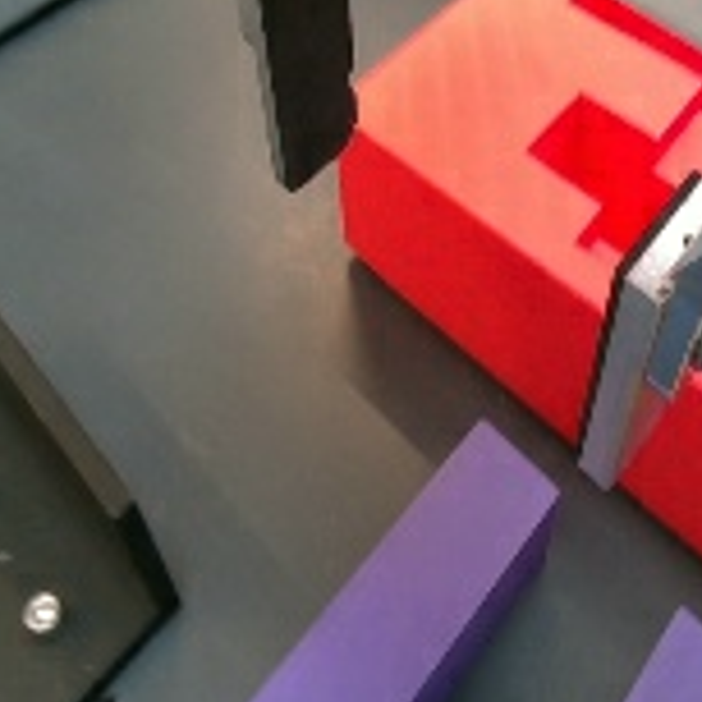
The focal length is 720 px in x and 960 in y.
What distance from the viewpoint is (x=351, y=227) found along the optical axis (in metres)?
0.29

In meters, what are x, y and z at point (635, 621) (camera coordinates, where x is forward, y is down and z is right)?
(0.211, 0.063, 0.088)

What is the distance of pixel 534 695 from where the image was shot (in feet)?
0.67

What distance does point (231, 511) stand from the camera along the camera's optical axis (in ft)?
0.80

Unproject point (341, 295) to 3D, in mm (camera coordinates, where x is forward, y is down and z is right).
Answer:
(290, -16, -3)

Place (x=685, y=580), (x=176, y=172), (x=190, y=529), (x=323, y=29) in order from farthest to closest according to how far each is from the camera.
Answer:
(x=176, y=172) > (x=190, y=529) > (x=685, y=580) > (x=323, y=29)

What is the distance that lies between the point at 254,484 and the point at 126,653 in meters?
0.06

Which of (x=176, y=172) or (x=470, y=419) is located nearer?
(x=470, y=419)

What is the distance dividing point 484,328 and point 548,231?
0.04 metres

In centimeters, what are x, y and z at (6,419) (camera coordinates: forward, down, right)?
(26.4, 1.9, -12.2)

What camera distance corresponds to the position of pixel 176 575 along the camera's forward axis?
0.23m

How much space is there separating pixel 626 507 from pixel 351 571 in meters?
0.09

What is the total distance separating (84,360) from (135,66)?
0.481 ft

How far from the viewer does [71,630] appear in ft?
0.72

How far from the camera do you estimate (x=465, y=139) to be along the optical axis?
24.7 centimetres

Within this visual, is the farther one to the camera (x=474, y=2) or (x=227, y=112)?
(x=227, y=112)

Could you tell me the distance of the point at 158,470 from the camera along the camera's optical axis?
255mm

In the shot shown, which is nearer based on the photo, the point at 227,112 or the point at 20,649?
the point at 20,649

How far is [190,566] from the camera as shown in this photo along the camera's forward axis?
9.24 inches

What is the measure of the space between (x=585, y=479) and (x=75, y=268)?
8.46 inches

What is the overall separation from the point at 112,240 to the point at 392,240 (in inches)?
4.94

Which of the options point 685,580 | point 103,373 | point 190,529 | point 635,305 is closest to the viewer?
point 635,305

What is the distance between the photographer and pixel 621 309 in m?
0.11
